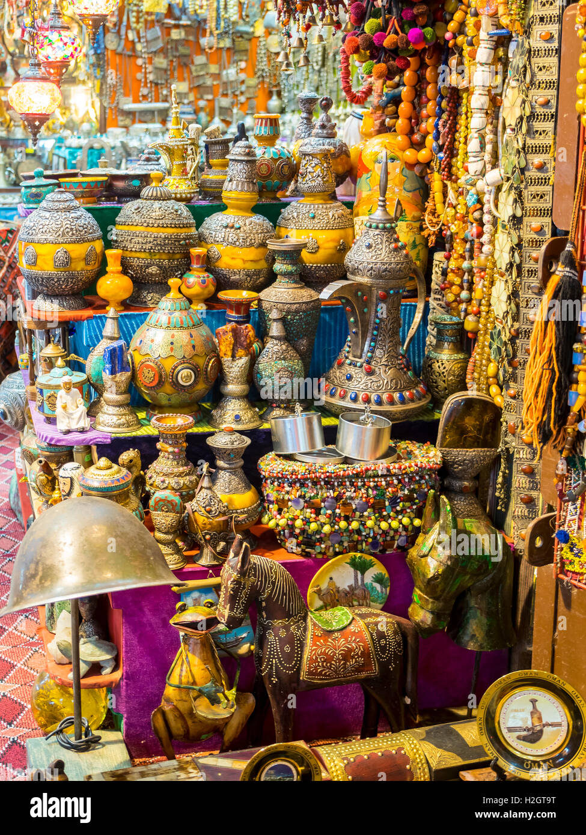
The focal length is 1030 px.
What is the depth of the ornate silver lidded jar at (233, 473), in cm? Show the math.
Endpoints: (224, 425), (241, 533)
Physical span ≈ 37.6 cm
Span in pixels = √((241 - 224)² + (533 - 425)²) = 109 px
Depth = focal length · physical span / span in pixels = 1030 · 37.6 / 109 = 355.3 cm
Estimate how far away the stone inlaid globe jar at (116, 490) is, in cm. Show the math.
Endpoints: (77, 480), (143, 510)
Physical span ≈ 23.4 cm
Span in pixels = √((143 - 77)² + (510 - 480)²) = 72 px
Depth = focal length · physical span / span in pixels = 1030 · 23.4 / 72 = 334.8 cm
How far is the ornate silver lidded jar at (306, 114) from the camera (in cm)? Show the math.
Endpoints: (307, 91), (303, 139)
Physical span ≈ 21.6 cm
Span in pixels = √((307 - 303)² + (139 - 91)²) = 48 px
Depth = focal length · physical span / span in pixels = 1030 · 21.6 / 48 = 463.5 cm
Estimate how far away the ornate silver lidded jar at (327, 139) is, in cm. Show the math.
Endpoints: (320, 100), (346, 178)
Physical span ≈ 35.8 cm
Span in pixels = √((346 - 320)² + (178 - 100)²) = 82 px
Depth = focal length · physical span / span in pixels = 1030 · 35.8 / 82 = 449.7 cm
